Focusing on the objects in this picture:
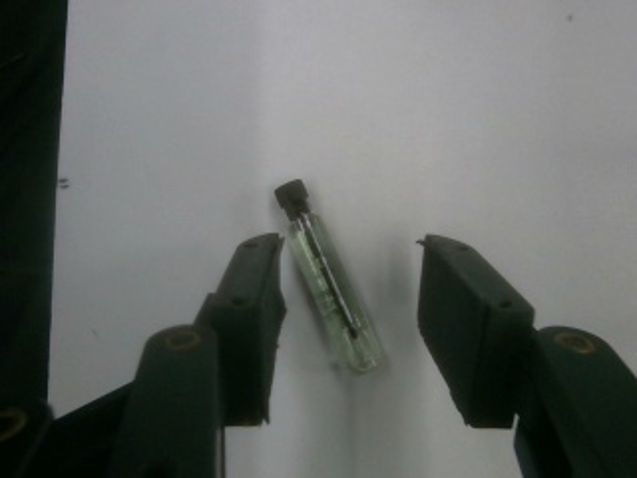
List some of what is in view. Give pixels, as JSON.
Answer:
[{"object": "small clear vial", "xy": [331, 291]}]

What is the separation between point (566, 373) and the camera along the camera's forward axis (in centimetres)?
6.0

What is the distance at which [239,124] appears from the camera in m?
0.120

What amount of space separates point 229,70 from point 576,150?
100 millimetres

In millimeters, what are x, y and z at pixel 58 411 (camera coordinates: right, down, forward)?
(-70, 47, 115)

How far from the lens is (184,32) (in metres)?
0.122

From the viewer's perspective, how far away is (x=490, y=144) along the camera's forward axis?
12.1cm

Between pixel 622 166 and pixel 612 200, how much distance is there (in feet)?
0.034

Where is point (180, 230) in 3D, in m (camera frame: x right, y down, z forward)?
(-0.038, -0.002, 0.118)

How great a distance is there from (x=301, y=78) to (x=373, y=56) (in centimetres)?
2.1

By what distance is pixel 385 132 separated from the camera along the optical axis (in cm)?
12.1

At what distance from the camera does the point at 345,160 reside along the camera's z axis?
0.120m

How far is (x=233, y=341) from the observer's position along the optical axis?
7.0cm

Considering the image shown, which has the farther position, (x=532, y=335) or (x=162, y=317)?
(x=162, y=317)

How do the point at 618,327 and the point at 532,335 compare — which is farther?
the point at 618,327

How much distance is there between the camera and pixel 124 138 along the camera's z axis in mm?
119

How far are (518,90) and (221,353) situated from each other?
0.108 meters

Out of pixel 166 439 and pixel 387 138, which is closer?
pixel 166 439
